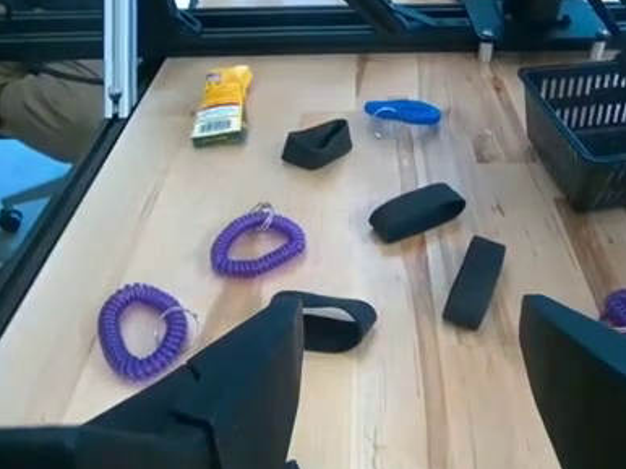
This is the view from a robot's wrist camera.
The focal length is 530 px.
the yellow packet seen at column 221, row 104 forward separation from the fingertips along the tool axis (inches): 12.7
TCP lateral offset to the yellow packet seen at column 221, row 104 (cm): left 13.0
